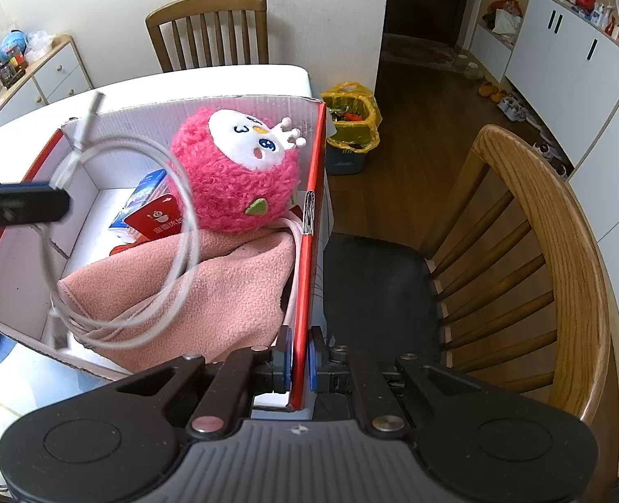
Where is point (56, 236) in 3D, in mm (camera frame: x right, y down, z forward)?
(-264, -18, 242)

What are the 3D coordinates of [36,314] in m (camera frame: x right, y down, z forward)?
(-0.269, 0.060, 0.210)

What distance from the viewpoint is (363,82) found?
1.153 metres

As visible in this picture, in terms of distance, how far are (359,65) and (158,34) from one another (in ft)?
2.598

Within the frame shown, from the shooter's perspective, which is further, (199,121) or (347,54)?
(347,54)

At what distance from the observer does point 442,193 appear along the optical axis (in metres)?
1.257

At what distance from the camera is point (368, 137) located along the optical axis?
1.100 metres

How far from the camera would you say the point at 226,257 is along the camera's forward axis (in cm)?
20.0

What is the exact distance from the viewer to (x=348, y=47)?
1007 millimetres

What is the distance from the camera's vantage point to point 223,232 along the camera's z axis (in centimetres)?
20.8

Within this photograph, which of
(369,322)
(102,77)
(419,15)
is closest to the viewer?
(369,322)

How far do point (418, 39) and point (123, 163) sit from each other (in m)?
2.839

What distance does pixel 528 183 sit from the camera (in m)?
0.330

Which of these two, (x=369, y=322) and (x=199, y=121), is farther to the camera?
(x=369, y=322)

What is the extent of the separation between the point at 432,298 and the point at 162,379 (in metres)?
0.642

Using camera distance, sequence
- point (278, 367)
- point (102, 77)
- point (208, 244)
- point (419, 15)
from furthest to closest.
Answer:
point (419, 15) > point (102, 77) > point (208, 244) > point (278, 367)

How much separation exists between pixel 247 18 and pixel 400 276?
0.962 metres

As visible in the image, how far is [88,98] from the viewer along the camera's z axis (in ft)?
1.452

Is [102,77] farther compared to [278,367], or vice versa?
[102,77]

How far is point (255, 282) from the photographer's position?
0.191 m

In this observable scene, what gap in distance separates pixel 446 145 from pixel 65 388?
5.555 feet

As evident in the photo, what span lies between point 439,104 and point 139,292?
6.466ft

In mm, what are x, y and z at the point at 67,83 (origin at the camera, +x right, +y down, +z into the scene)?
(-990, -712, 830)
